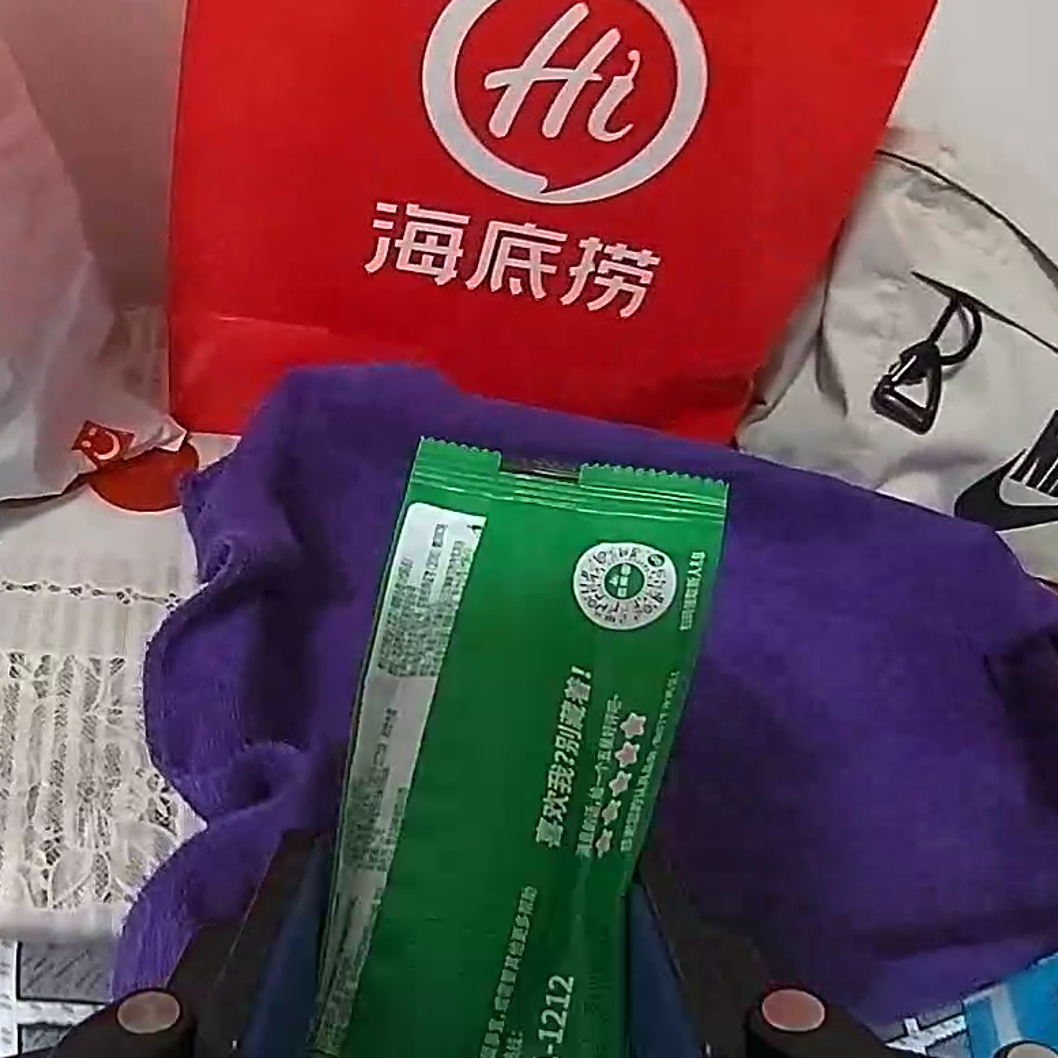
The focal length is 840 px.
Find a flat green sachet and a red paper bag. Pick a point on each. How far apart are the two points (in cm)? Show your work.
Flat green sachet: at (481, 854), depth ≈ 10.3 cm
Red paper bag: at (550, 51), depth ≈ 19.8 cm
Offset across the image ≈ 19.9 cm
Depth offset = 19.8 − 10.3 = 9.5 cm
Straight-line distance = √(offset across the image² + depth offset²) = √(19.9² + 9.5²) = 22.1 cm
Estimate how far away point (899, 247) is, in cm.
29.1
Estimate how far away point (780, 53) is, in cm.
19.8
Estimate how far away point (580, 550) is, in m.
0.109
